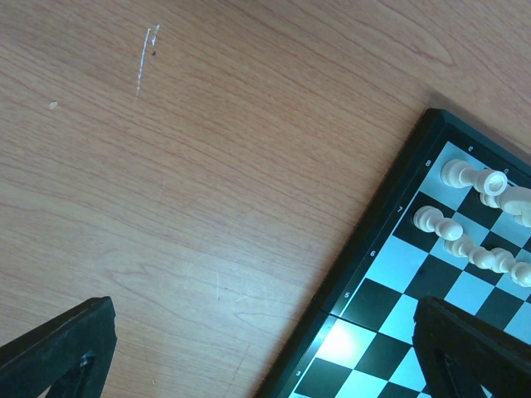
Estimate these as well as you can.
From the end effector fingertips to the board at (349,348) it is 15 cm.
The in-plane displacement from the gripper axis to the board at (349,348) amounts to 6 cm to the right and 11 cm down.
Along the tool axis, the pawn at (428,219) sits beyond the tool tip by 10 cm.
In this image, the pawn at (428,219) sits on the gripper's right.
